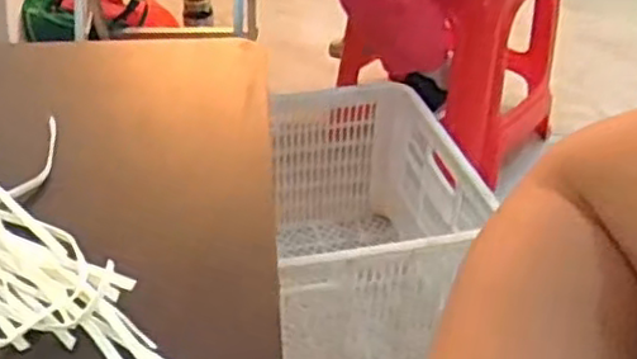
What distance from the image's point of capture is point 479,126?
1.792 meters

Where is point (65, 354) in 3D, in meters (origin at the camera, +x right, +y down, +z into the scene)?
(-0.145, 0.102, 0.450)

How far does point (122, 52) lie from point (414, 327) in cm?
79.0

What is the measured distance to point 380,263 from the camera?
1.229m

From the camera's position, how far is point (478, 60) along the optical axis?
1.771 metres

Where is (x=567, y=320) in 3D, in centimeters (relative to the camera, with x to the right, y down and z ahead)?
(8.6, 4.9, 31.3)

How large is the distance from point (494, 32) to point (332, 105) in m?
0.426

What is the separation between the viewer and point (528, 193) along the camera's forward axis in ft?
1.153

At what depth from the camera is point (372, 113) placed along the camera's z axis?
1.580 meters

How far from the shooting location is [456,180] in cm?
140.5

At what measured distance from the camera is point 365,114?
5.176ft

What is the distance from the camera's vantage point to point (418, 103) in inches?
62.15

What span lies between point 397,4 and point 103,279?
1.163 metres

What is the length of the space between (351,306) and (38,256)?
0.963m

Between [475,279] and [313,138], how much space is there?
4.178 ft

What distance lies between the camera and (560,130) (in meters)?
2.173

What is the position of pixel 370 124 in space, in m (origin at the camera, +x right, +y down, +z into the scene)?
(0.095, -0.107, 1.595)
